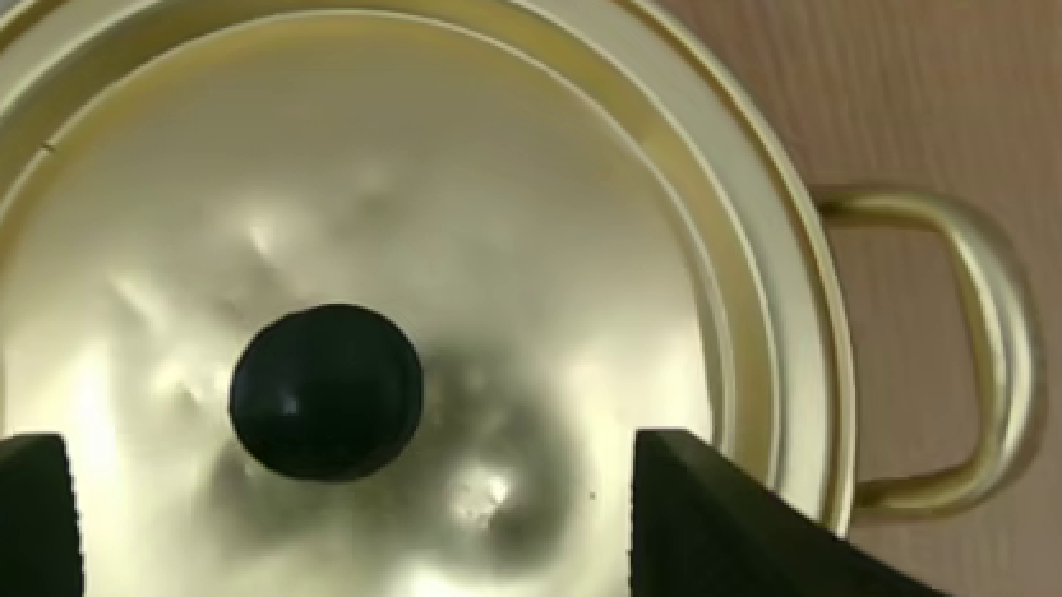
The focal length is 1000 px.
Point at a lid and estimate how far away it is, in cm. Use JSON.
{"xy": [394, 223], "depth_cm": 16.7}
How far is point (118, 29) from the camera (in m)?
0.17
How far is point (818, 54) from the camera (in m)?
0.24
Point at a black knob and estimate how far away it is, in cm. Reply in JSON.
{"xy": [328, 391], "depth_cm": 14.3}
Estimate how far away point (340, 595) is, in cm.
15.8
